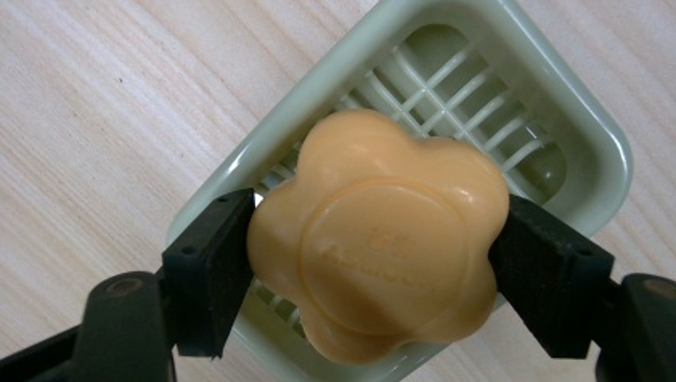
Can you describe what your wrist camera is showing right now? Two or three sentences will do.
My black gripper fingers are on either side of a yellow-orange, flower-shaped object that looks like a bar of soap. Beneath it is a pale green tray with a slatted bottom and rounded corners. The tray rests on a light surface with a wood-grain look.

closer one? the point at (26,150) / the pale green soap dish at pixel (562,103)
the pale green soap dish at pixel (562,103)

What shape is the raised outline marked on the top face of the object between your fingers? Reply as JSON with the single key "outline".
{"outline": "circle"}

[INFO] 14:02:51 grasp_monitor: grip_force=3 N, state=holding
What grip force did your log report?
The log reported a grip force of 3 N.

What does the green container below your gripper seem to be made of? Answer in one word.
Plastic

